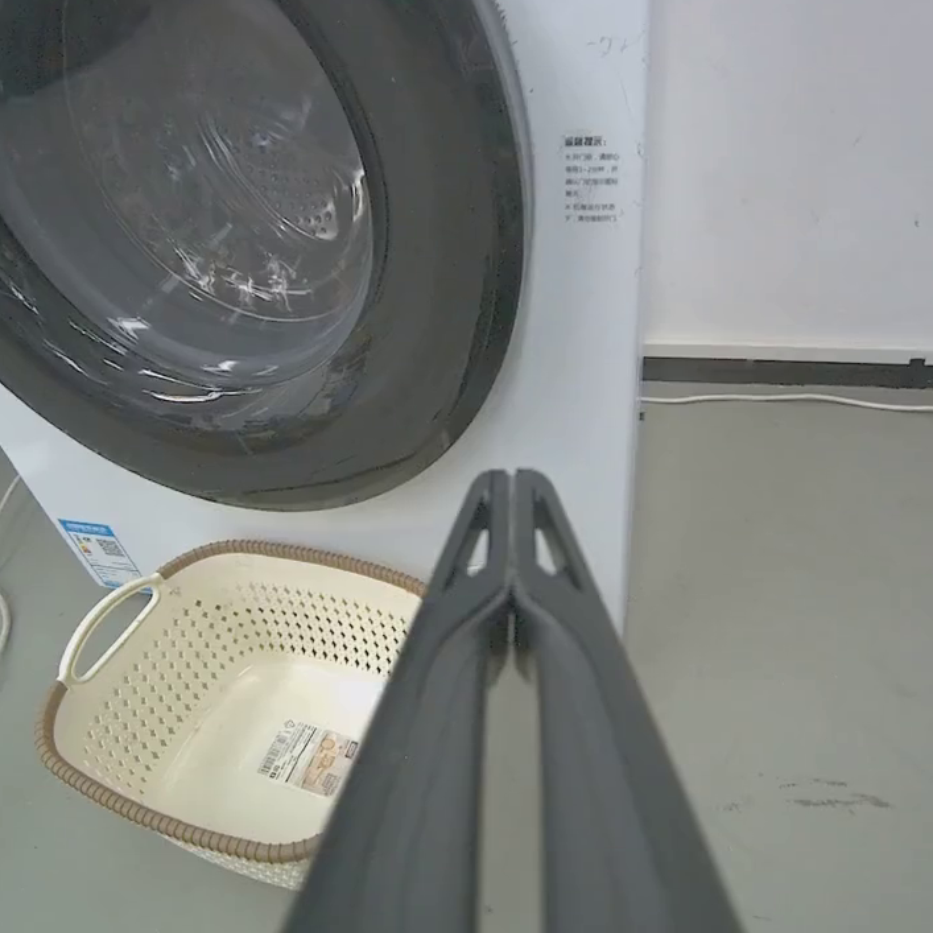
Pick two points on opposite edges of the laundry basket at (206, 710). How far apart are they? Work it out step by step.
Real span ≈ 25.4 cm
Edge pixels: (156, 830), (277, 543)
Span in the image = √((277 − 156)² + (830 − 543)²) = 311 px
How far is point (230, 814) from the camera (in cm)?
56.1
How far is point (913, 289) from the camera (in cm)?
85.6
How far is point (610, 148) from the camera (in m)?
0.34
